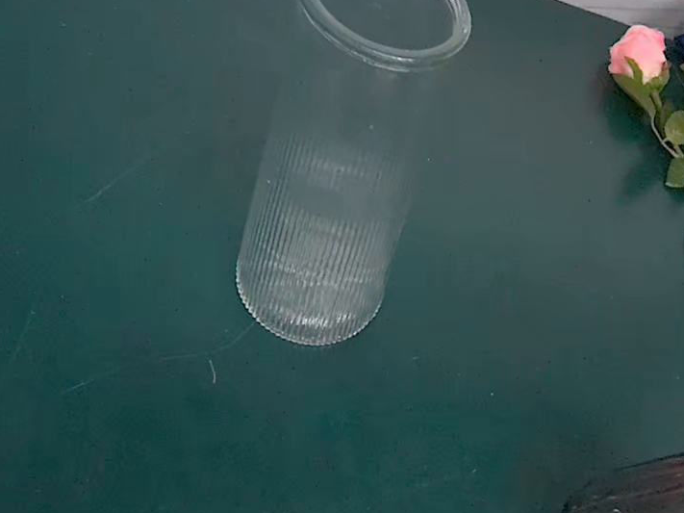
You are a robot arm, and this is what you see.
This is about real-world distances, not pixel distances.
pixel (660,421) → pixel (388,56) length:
31.3 cm
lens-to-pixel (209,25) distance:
50.7 cm
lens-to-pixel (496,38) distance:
58.0 cm
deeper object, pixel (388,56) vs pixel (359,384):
Pixel (359,384)
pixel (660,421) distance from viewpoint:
40.8 cm
